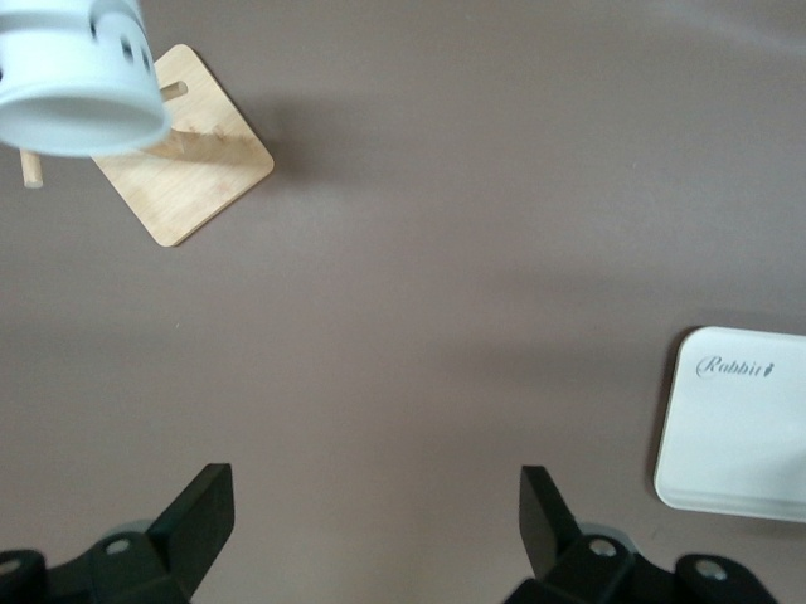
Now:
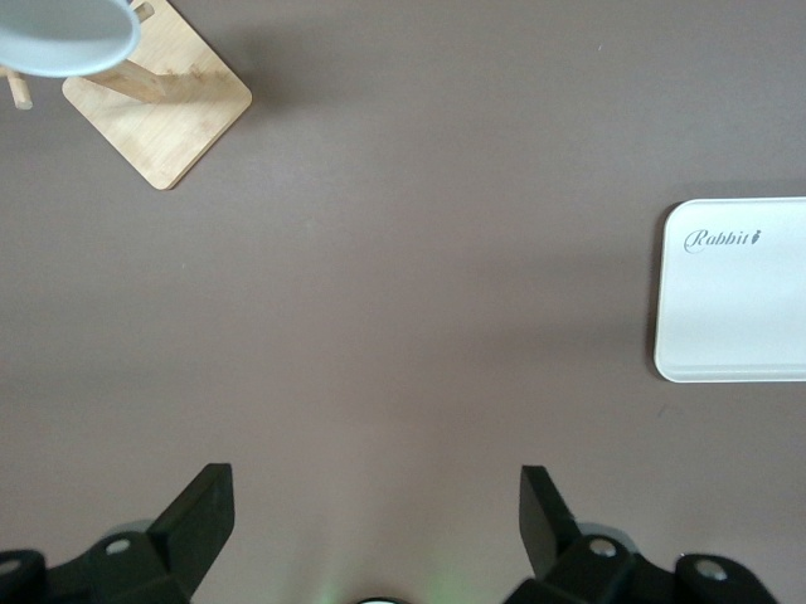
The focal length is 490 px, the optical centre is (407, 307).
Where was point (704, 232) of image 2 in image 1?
[718, 358]
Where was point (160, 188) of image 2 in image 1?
[164, 244]
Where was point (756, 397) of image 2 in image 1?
[753, 530]
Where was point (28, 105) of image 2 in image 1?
[38, 184]
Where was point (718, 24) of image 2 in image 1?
[752, 158]
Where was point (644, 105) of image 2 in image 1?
[672, 225]
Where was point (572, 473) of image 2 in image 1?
hidden
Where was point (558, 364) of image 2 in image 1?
[555, 473]
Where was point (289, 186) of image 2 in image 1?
[299, 260]
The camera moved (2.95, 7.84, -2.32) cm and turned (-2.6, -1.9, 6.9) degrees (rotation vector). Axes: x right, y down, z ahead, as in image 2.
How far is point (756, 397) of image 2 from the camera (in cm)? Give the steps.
In image 1: (753, 530)
Lens distortion: small
Without the rotation = (753, 530) rotated by (2.6, 1.9, -6.9) degrees = (795, 465)
Shift in y = 465 - 397 = 68 px
Pixels from centre = 465 - 307 = 158 px
Depth = (focal length * move down - pixels from centre * move ahead) / shift = (490 * 7.84 - 158 * (-2.32)) / 68 = (3841.6 - (-366.56)) / 68 = 4208.16 / 68 = 61.9 cm
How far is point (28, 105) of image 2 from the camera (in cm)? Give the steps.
In image 1: (38, 184)
Lens distortion: small
Without the rotation = (38, 184) rotated by (2.6, 1.9, -6.9) degrees = (46, 207)
Shift in y = 207 - 105 = 102 px
Pixels from centre = 207 - 307 = -100 px
Depth = (focal length * move down - pixels from centre * move ahead) / shift = (490 * 7.84 - (-100) * (-2.32)) / 102 = (3841.6 - 232) / 102 = 3609.6 / 102 = 35.4 cm
